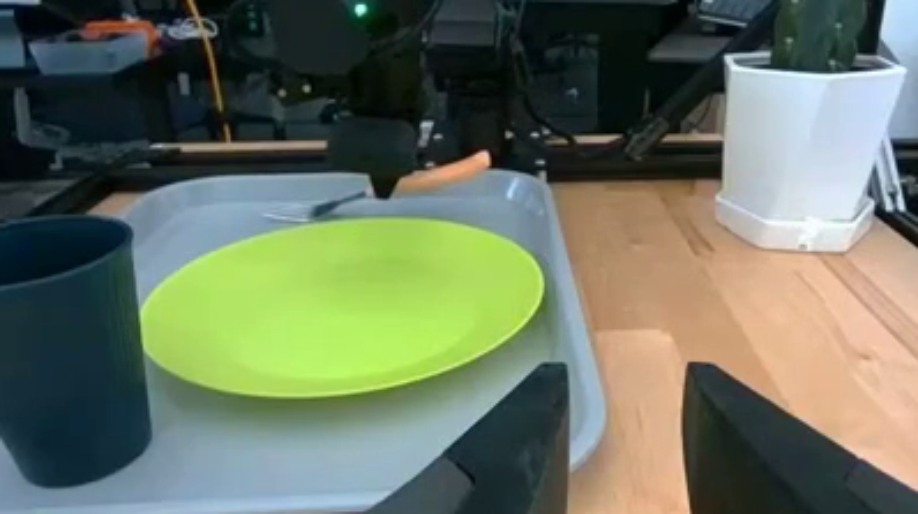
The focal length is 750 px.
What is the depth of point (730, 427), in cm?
8.2
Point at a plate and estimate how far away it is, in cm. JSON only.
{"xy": [335, 307], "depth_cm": 48.9}
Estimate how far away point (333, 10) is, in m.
0.435
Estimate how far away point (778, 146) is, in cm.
55.9
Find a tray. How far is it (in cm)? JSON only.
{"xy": [250, 457], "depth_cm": 35.4}
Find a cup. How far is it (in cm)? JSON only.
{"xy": [24, 286], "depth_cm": 28.5}
